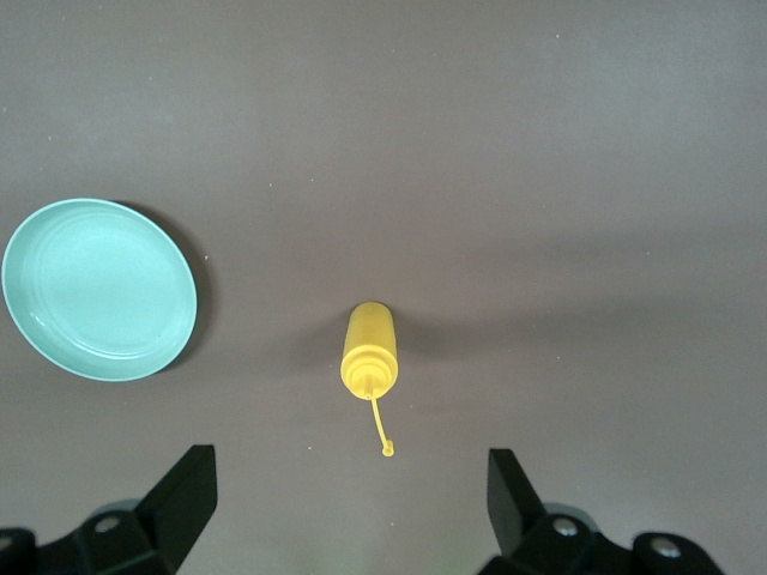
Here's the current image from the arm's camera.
**Question:** Do you know how far the fingertips are from the yellow squeeze bottle (cm)?
**Answer:** 21.2 cm

